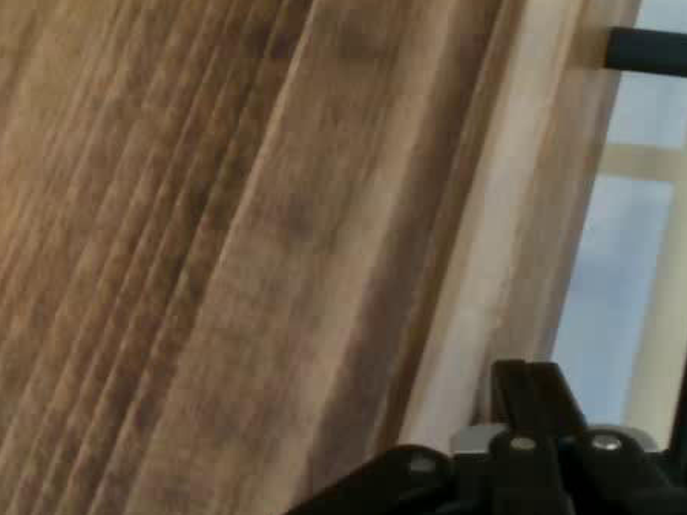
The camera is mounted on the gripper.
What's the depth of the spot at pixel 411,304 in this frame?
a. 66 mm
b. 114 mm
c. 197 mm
c. 197 mm

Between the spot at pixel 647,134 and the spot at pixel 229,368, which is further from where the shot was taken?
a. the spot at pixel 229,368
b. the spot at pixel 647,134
b. the spot at pixel 647,134

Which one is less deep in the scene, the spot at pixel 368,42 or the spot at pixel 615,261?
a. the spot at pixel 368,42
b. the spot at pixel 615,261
a. the spot at pixel 368,42

